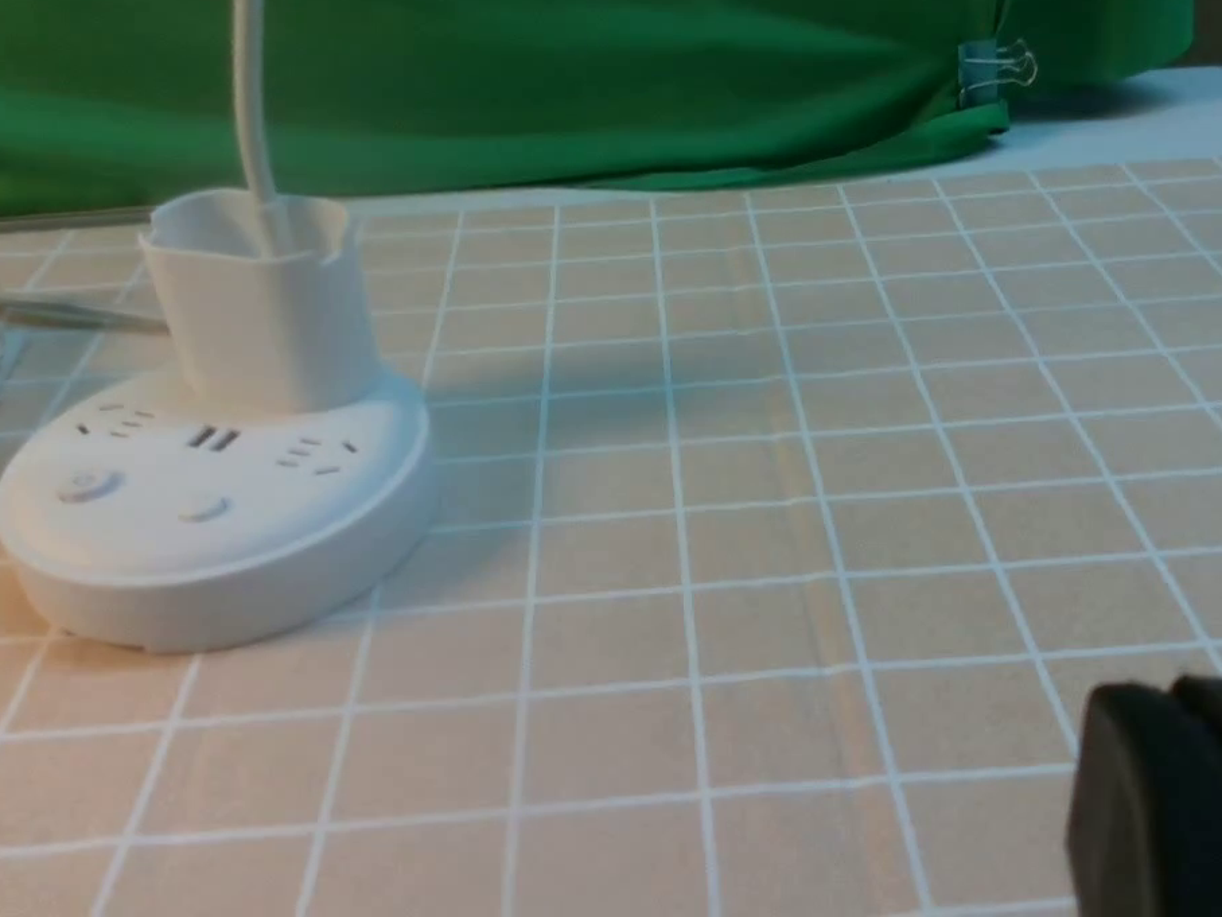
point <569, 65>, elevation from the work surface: 6 centimetres
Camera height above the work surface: 25 centimetres
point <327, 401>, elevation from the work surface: 3 centimetres
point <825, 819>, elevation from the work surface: 0 centimetres
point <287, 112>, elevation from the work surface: 4 centimetres
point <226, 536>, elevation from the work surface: 3 centimetres
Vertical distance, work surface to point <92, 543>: 3 centimetres
